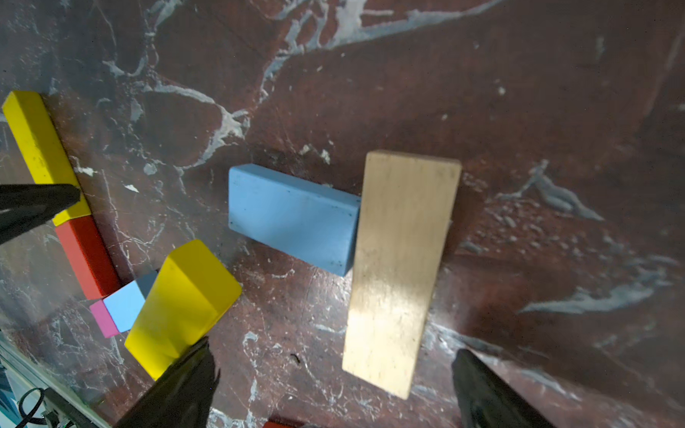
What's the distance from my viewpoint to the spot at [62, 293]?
262 millimeters

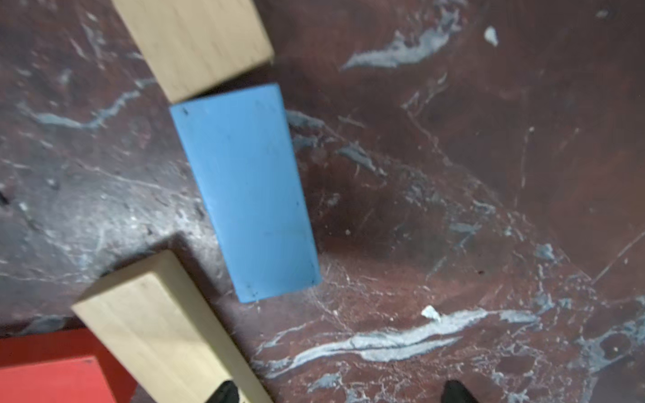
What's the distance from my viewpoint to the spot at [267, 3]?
90 millimeters

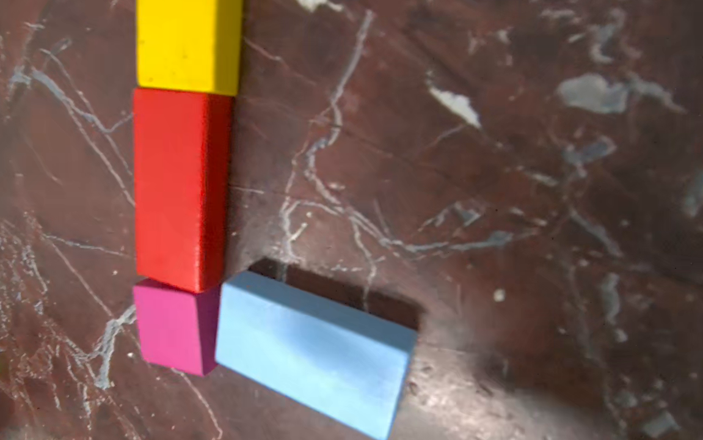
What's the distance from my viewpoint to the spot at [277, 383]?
126 millimeters

